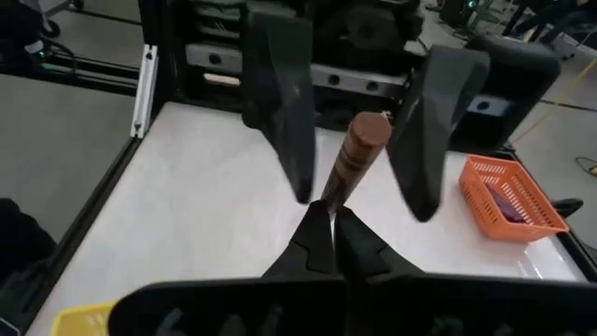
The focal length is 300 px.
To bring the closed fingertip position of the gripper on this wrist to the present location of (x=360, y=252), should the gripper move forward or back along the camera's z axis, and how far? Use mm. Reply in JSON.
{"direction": "back", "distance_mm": 39}

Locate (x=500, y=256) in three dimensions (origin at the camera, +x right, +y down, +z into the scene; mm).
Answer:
(321, 141, 483)

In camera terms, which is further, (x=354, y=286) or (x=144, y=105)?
(x=144, y=105)

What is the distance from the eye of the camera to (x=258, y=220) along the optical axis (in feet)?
1.417

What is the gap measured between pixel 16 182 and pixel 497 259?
1.667m

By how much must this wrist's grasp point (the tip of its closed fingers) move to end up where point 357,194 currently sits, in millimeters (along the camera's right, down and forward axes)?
(83, 24, 402)

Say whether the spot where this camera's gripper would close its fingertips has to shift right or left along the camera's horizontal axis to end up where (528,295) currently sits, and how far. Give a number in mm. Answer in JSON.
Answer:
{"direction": "right", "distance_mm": 17}

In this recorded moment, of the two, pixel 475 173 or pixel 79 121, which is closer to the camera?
pixel 475 173

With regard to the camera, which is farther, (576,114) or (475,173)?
(576,114)

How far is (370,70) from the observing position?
0.592ft

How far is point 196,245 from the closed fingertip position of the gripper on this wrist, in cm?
31.8

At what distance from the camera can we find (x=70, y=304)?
0.300m

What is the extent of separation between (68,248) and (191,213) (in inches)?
5.48

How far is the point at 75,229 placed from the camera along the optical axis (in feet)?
1.158

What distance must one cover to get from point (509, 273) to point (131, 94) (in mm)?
713

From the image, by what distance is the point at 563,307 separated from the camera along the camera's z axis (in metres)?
0.037

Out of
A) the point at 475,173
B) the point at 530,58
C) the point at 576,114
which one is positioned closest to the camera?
the point at 530,58

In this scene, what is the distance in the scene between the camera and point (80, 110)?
1.609 m

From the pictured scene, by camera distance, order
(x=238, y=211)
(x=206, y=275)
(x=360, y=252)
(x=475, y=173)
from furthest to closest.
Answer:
(x=475, y=173), (x=238, y=211), (x=206, y=275), (x=360, y=252)

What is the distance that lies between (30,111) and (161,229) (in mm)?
1702

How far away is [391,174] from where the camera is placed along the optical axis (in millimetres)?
566

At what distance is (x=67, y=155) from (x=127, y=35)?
125.1 centimetres

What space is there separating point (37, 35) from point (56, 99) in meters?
1.449

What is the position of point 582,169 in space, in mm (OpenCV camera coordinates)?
(2128, -1, 2264)

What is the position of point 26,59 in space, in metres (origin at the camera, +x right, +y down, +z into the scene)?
(-0.468, -0.187, 0.504)

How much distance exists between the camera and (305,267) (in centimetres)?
6.2

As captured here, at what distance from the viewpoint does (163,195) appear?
423mm
